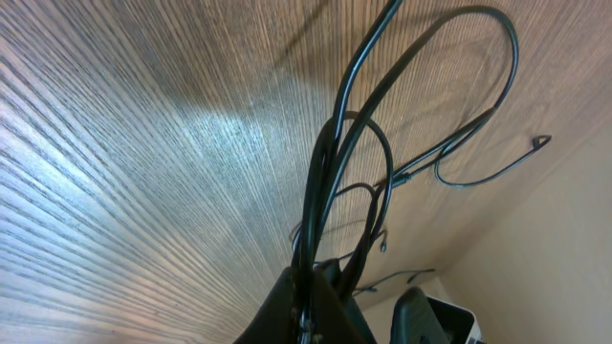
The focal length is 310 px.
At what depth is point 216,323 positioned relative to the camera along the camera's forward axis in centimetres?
44.0

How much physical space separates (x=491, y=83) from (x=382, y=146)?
0.293 feet

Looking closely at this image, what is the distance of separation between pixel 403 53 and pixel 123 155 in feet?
0.497

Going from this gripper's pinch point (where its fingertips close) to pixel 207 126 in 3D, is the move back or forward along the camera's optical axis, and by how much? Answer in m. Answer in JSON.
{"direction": "forward", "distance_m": 0.060}

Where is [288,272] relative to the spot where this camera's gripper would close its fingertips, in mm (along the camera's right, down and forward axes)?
(-4, -6, -9)

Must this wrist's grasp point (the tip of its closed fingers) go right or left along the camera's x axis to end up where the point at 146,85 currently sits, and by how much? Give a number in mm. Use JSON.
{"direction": "left", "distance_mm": 64}

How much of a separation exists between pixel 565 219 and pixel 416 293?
0.550 meters

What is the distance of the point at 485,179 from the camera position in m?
0.390

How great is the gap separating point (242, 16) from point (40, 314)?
0.901 ft

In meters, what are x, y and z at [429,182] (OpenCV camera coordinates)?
(0.132, 0.011, 0.331)

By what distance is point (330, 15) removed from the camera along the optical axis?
133 mm

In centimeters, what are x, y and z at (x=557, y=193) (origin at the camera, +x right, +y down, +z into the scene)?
(41.2, 3.4, 50.2)

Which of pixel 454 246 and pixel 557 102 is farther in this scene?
pixel 454 246

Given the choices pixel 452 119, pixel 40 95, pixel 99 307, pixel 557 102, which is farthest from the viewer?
pixel 557 102

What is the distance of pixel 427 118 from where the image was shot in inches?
8.97

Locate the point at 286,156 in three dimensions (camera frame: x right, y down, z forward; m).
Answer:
(-0.013, -0.011, 0.198)

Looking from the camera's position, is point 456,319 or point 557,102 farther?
point 557,102

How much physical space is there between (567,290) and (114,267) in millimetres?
704

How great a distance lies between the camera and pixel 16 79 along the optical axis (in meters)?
0.107

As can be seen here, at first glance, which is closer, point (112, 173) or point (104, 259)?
point (112, 173)

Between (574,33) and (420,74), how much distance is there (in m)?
0.127

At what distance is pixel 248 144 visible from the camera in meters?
0.177

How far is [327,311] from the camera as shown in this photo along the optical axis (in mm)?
65

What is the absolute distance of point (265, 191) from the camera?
0.221 m

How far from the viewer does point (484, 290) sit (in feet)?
2.590

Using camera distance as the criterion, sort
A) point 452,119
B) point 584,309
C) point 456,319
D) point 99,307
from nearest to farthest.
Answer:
point 456,319
point 452,119
point 99,307
point 584,309

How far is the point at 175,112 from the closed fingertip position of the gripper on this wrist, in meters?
0.097
